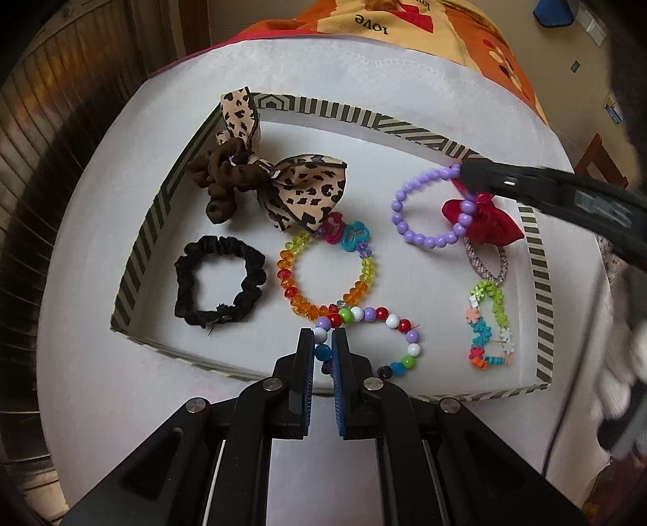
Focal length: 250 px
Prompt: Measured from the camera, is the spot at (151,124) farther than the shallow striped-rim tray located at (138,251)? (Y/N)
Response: Y

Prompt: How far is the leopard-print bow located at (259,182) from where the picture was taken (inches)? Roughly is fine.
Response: The camera is 6 in from the leopard-print bow located at (259,182).

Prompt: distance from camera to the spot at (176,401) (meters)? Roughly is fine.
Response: Roughly 0.13 m.

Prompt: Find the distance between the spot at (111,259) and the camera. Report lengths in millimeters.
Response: The depth is 149 mm.

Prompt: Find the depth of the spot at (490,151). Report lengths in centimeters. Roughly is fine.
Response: Maybe 25 cm.

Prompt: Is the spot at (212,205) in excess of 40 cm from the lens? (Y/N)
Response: N

